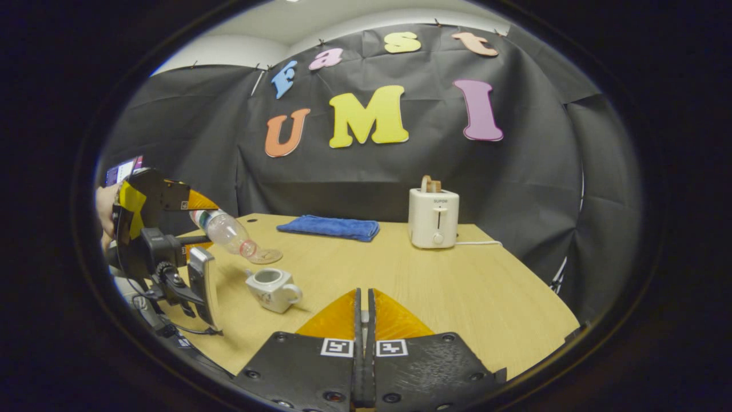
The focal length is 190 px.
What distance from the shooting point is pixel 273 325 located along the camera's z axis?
178 millimetres

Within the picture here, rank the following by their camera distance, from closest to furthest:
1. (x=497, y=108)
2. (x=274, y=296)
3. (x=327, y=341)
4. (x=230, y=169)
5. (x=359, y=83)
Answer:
(x=327, y=341) < (x=274, y=296) < (x=497, y=108) < (x=359, y=83) < (x=230, y=169)

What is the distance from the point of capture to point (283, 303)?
20.7 centimetres

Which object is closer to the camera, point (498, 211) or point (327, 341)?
point (327, 341)

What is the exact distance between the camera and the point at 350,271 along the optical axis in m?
0.356

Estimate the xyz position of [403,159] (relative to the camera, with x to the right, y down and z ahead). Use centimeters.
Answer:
(12.7, -20.7, 62.2)

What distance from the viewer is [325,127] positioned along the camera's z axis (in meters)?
0.729

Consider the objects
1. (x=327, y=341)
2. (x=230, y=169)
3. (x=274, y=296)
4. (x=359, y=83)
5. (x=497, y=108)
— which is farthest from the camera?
(x=230, y=169)

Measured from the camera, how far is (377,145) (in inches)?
25.72

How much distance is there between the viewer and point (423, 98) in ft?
1.779

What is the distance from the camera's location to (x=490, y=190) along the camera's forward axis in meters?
0.551

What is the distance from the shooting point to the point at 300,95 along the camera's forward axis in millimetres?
781

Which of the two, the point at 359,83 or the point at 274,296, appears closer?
the point at 274,296

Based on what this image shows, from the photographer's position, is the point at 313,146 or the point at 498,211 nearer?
the point at 498,211

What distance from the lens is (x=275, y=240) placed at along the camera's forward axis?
0.529 meters

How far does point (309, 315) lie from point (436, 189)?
457mm

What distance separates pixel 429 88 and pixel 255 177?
0.988m

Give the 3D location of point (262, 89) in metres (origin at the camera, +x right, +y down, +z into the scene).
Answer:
(-0.779, -1.017, 0.894)

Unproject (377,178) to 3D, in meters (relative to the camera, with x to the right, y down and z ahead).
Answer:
(0.035, -0.136, 0.671)

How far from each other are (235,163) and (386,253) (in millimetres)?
1113

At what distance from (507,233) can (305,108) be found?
3.697 feet

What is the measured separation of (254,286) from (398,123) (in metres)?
0.688

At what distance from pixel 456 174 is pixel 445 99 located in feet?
1.061
